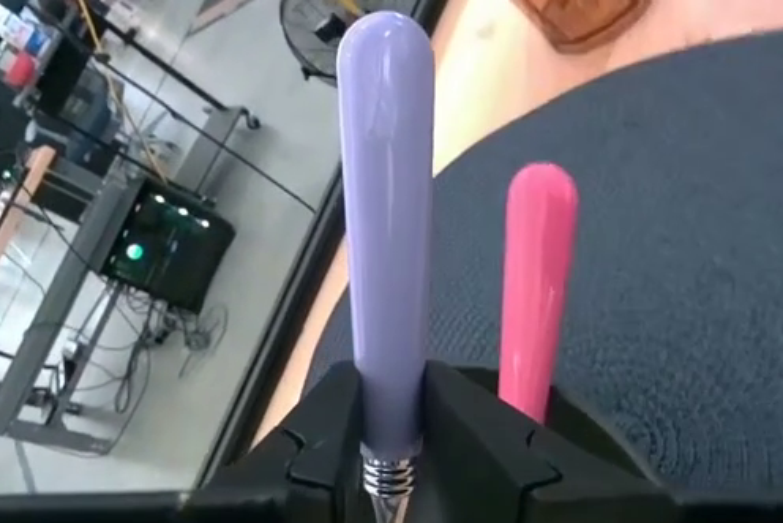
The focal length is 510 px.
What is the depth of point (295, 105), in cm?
266.7
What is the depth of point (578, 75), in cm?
28.7
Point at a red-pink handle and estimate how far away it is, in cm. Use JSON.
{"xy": [543, 190], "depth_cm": 12.8}
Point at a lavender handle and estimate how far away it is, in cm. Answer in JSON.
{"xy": [385, 52], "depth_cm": 7.6}
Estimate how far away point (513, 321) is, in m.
0.139
